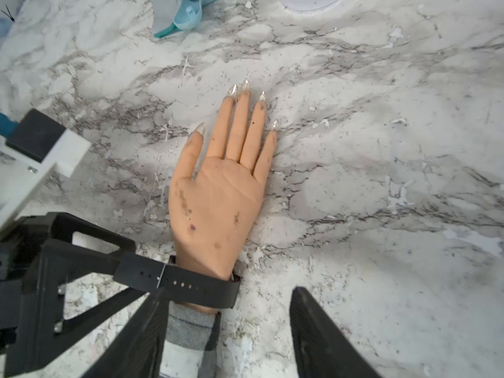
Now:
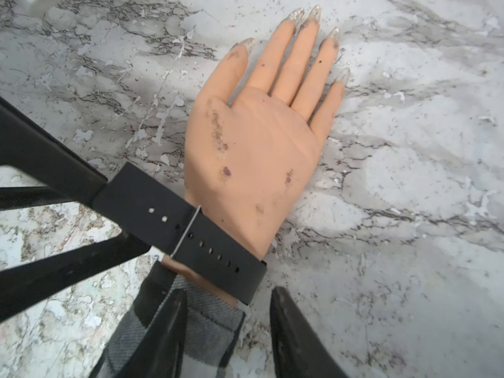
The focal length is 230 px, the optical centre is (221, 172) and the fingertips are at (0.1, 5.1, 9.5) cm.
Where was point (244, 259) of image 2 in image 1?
[209, 283]
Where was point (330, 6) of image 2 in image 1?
[263, 65]
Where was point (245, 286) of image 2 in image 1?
[217, 299]
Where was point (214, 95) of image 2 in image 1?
[179, 177]
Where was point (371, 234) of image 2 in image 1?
[315, 239]
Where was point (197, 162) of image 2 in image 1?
[173, 225]
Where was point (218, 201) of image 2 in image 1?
[189, 248]
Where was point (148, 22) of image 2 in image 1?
[143, 121]
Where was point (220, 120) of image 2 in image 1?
[184, 194]
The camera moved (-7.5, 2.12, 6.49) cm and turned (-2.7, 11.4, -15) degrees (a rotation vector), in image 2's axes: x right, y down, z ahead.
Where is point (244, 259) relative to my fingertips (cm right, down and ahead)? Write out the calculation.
In image 1: (209, 283)
Lens distortion: small
With the camera's turn undone = (209, 283) rotated by (2.7, -11.4, 15) degrees = (135, 261)
Shift in x = 135 - 244 = -109 px
Pixels from centre = 135 - 221 = -86 px
Depth = (focal length * move right - pixels from centre * move ahead) / shift = (230 * (-7.5) - (-86) * 6.49) / (-109) = (-1725 - (-558.14)) / (-109) = -1166.86 / (-109) = 10.7 cm
Right of the camera ~ 1.0 cm
Down from the camera ~ 3.8 cm
Offset = (right, down, depth) - fingertips = (1.0, 3.8, 10.7) - (0.1, 5.1, 9.5) = (0.9, -1.3, 1.2) cm
Would closing now pinch that exact spot? no
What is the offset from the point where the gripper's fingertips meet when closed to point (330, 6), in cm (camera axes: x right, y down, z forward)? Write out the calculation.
In image 1: (263, 65)
Lens distortion: small
With the camera's turn undone = (263, 65) rotated by (2.7, -11.4, 15) degrees = (245, 63)
Shift in x = 245 - 330 = -85 px
Pixels from centre = 245 - 221 = 24 px
Depth = (focal length * move right - pixels from centre * move ahead) / shift = (230 * (-7.5) - 24 * 6.49) / (-85) = (-1725 - 155.76) / (-85) = -1880.76 / (-85) = 22.1 cm
Right of the camera ~ 10.5 cm
Down from the camera ~ -14.9 cm
Offset = (right, down, depth) - fingertips = (10.5, -14.9, 22.1) - (0.1, 5.1, 9.5) = (10.4, -20.0, 12.6) cm
Would closing now pinch that exact spot? no
